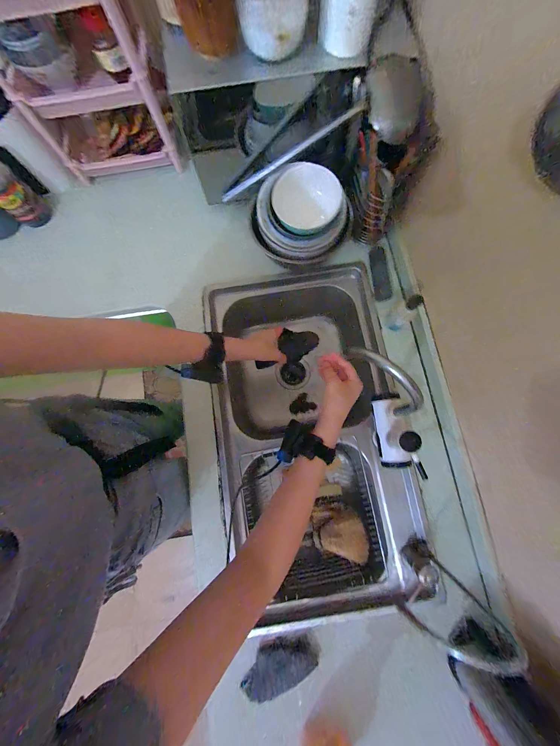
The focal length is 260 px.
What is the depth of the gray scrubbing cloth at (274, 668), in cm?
49.4
